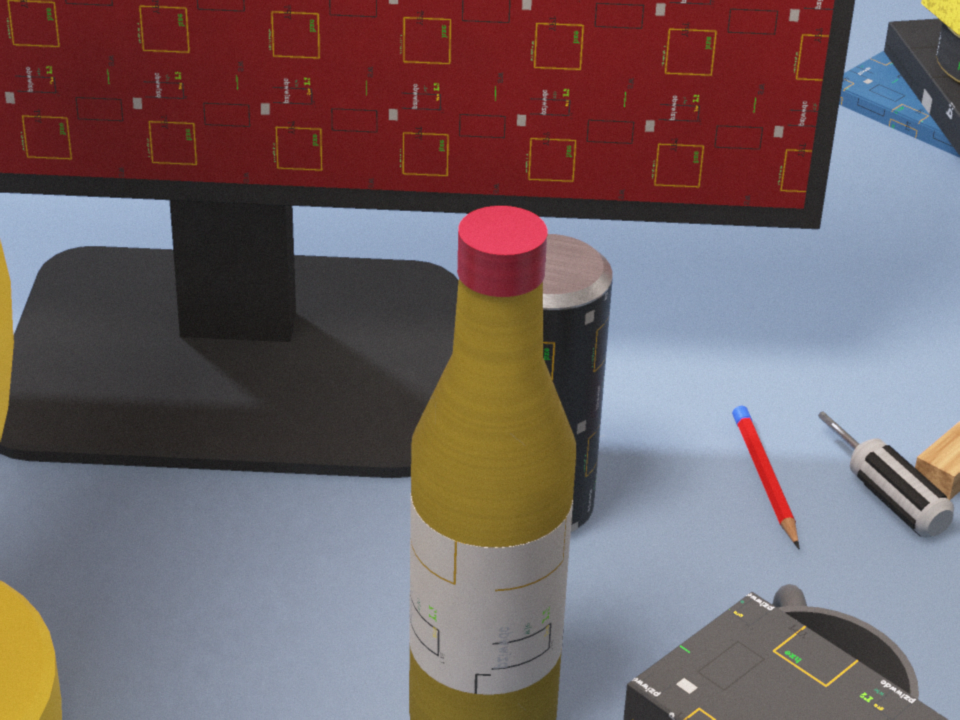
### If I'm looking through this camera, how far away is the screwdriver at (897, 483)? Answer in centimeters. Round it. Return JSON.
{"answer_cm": 90}

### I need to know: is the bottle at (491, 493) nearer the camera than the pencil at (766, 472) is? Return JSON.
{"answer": true}

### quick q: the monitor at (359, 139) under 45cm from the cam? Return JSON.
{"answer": false}

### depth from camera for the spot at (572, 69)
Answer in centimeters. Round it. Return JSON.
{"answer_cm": 88}

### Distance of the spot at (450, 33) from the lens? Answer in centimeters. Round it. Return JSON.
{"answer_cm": 87}

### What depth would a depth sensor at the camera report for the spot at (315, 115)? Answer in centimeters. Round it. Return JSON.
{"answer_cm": 90}

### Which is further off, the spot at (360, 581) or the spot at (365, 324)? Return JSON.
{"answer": "spot at (365, 324)"}

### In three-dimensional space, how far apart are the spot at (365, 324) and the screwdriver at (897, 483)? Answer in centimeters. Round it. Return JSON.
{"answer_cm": 28}

